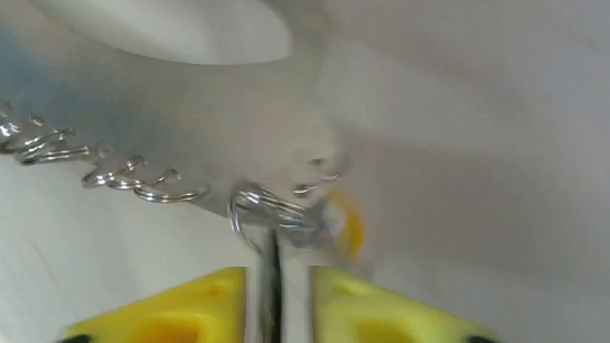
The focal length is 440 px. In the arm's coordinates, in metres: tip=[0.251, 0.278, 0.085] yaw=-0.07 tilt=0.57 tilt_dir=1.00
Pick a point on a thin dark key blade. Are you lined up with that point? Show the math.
Thin dark key blade: at (273, 311)
Spot straight below the gripper: (223, 229)
Offset right in the picture: about 0.019 m
Offset up in the picture: about -0.031 m
Picture right, in the arm's axes = (cos(yaw), sin(yaw)) = (cos(-0.07), sin(-0.07)) = (0.998, -0.070)
Picture up, in the arm's axes = (-sin(yaw), cos(yaw)) = (0.070, 0.998)
Move = offset right * picture right + offset up * picture up = 0.019 * (0.998, -0.070) + (-0.031) * (0.070, 0.998) = (0.017, -0.032) m
Goal = tip + move = (0.251, 0.278) + (0.017, -0.032) = (0.268, 0.246) m
Length of the move = sqrt(0.017^2 + (-0.032)^2) = 0.036 m
Lined up (within 0.02 m)? 0.036 >= 0.02, so no
